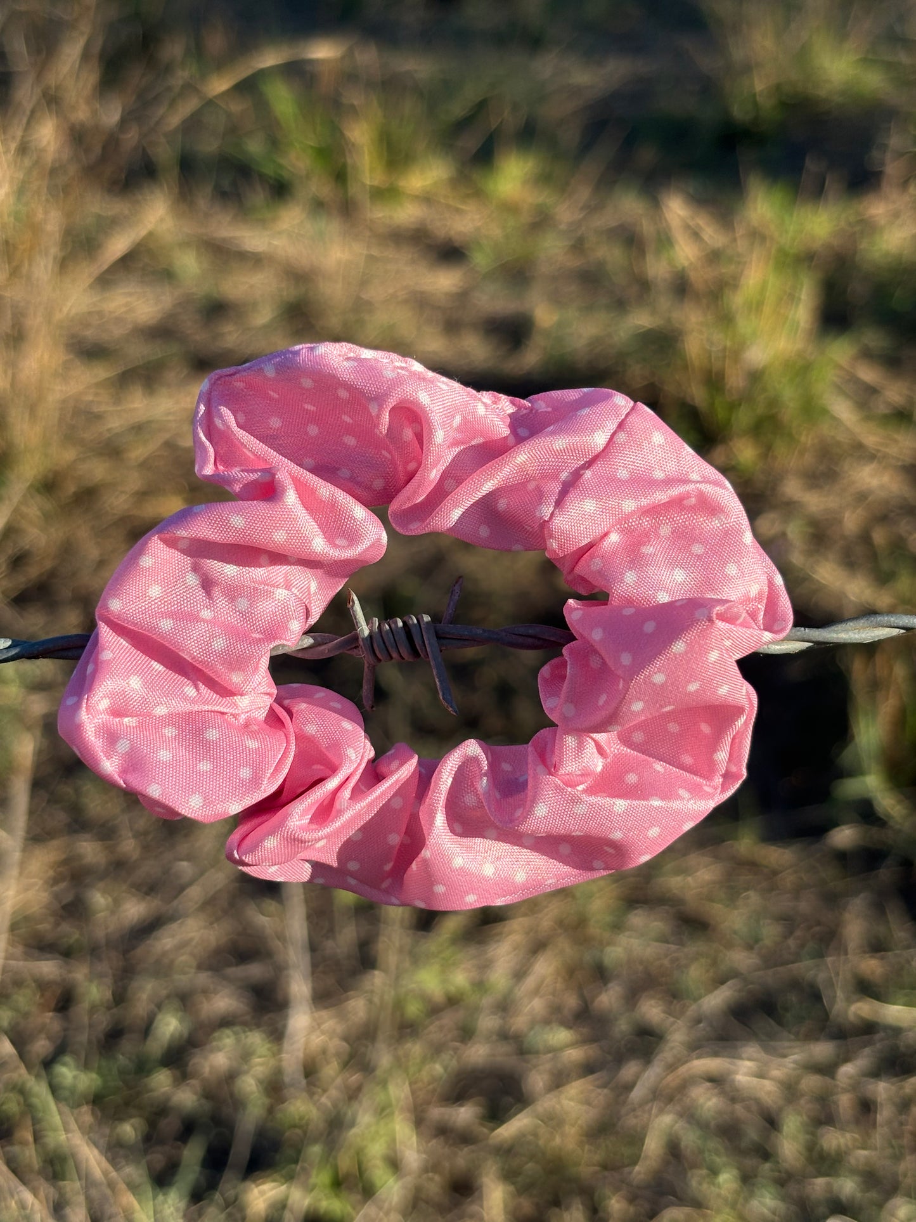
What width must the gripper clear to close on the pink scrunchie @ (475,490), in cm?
About 10.8 centimeters.
